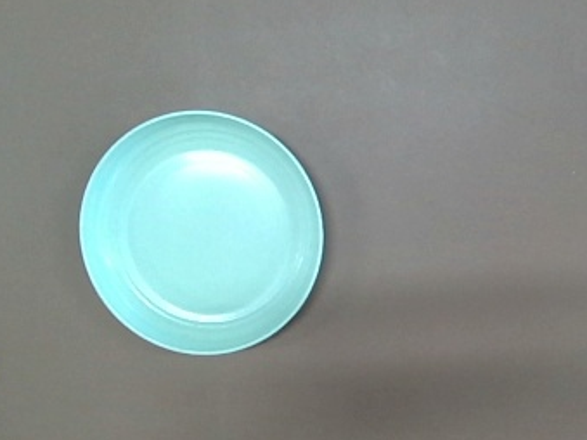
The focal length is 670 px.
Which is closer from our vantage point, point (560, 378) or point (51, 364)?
point (560, 378)

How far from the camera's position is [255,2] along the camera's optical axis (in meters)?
0.558

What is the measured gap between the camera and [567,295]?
1.759 feet

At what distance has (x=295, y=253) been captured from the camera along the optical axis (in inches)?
22.05

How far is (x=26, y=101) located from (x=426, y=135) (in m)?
0.336

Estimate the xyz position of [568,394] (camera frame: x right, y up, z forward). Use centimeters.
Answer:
(23.5, -14.8, 54.2)

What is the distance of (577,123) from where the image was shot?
1.721 feet

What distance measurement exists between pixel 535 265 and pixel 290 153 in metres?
0.222

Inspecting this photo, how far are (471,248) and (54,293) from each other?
0.362 metres

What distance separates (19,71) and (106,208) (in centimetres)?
13.6

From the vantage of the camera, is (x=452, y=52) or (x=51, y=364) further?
(x=51, y=364)

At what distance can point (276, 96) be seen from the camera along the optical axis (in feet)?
1.842

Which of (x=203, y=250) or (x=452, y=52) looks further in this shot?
(x=203, y=250)

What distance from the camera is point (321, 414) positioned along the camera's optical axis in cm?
57.7

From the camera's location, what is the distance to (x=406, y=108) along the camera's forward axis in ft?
1.790

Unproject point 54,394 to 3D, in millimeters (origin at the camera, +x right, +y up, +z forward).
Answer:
(-211, -156, 614)

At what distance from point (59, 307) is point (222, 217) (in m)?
0.167

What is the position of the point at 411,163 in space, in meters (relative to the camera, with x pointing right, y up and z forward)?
(0.097, 0.046, 0.548)

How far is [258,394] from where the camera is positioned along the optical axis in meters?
0.584

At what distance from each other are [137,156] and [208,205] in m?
0.070

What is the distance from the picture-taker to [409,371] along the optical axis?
562mm
